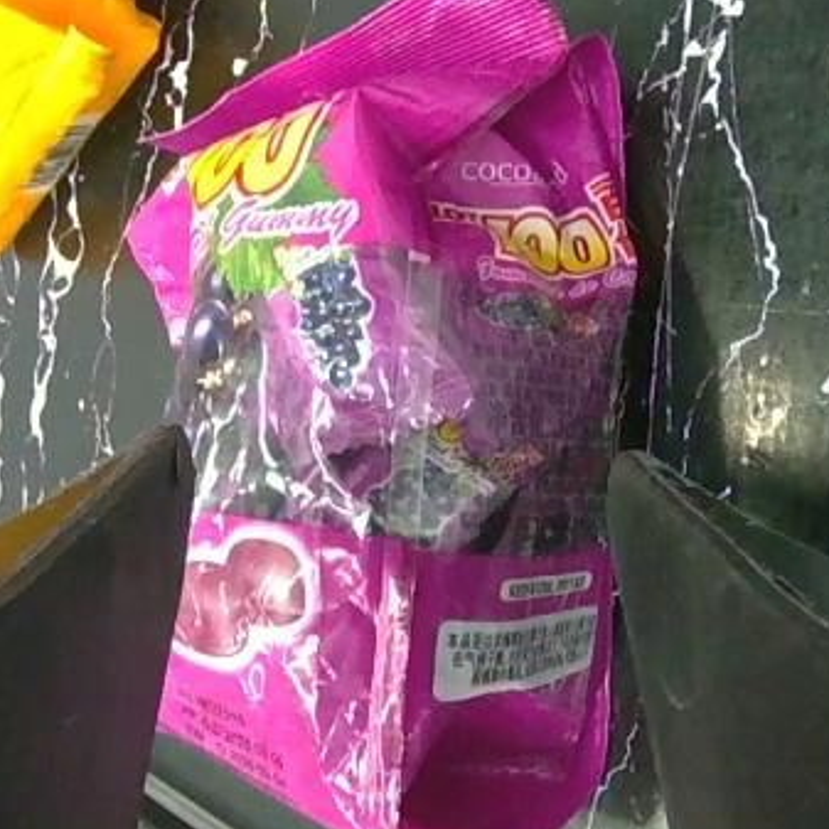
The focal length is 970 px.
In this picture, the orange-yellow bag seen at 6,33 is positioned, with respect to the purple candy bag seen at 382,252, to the left.
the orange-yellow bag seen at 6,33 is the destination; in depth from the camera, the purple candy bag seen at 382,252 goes farther
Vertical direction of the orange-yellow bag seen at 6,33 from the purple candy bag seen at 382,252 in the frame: up
